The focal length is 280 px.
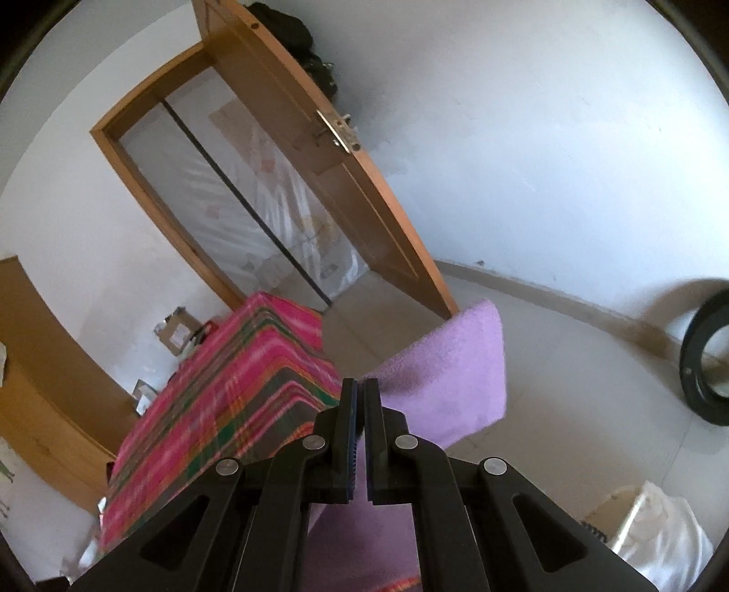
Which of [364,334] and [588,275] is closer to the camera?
[588,275]

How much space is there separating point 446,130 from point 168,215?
4.814ft

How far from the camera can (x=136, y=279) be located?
1.183 m

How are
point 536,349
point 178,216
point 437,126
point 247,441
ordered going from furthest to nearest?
point 178,216 → point 536,349 → point 437,126 → point 247,441

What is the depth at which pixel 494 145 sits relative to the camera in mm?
659

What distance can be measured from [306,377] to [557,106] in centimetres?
78.0

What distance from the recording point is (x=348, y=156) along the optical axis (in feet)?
2.644

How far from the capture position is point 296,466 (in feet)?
0.216

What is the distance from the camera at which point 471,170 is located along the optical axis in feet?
2.689

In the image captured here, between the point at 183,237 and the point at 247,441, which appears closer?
the point at 247,441

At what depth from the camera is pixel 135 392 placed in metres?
1.304

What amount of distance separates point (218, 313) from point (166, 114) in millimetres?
1401

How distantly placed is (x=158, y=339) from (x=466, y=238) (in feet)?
5.687

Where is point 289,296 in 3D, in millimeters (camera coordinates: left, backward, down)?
(516, -1912, -114)

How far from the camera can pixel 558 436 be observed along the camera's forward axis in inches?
24.87

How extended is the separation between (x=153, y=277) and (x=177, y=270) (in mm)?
158

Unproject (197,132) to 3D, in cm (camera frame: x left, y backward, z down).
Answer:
(106.1, -128.4, -114.4)

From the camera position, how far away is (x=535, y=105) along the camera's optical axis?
451 millimetres

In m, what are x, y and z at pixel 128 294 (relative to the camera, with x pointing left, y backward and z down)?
(1.332, -1.182, -0.101)

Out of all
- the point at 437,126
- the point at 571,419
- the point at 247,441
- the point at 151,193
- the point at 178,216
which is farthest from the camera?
the point at 178,216

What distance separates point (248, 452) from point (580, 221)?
91.3 cm

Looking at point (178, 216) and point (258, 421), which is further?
point (178, 216)

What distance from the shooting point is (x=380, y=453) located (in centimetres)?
7.5
